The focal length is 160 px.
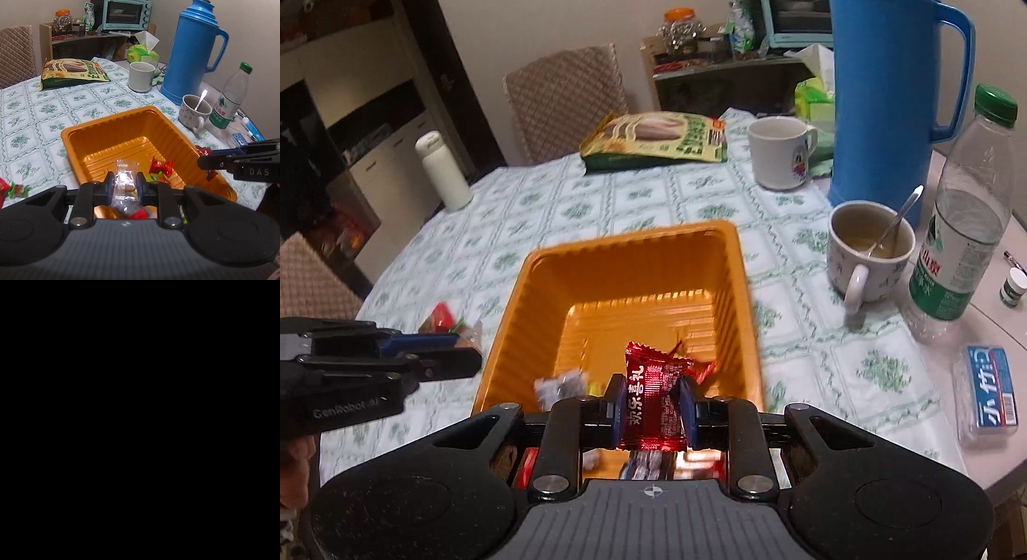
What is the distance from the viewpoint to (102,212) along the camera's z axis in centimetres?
18.5

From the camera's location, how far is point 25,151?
282 millimetres

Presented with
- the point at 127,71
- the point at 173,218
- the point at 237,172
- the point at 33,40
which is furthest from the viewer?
the point at 33,40

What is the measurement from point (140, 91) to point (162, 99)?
75 millimetres

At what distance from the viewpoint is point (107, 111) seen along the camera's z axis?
41.5 centimetres

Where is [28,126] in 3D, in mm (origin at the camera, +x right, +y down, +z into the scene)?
(-278, -33, 331)

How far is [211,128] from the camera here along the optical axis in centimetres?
42.2

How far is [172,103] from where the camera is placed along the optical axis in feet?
1.622

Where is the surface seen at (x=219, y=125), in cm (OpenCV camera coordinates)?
(21.7, -3.7, 39.9)

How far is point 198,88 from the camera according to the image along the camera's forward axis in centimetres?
49.1

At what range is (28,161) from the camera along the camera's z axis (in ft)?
0.884

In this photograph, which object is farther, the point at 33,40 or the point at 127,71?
the point at 33,40

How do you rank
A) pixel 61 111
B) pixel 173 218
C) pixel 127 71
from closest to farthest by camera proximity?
pixel 173 218 → pixel 61 111 → pixel 127 71

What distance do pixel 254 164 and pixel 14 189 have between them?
35.0 cm

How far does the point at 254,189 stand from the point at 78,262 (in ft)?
1.396

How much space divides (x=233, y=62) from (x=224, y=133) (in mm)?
649

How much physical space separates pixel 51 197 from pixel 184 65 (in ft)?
1.536

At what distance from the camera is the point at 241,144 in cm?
38.7

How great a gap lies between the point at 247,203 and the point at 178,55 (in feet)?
1.436

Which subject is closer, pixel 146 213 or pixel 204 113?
pixel 146 213

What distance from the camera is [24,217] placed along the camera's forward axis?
0.167ft

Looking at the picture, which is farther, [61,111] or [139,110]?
[61,111]

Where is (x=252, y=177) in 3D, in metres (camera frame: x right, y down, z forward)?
(0.112, 0.037, 0.127)
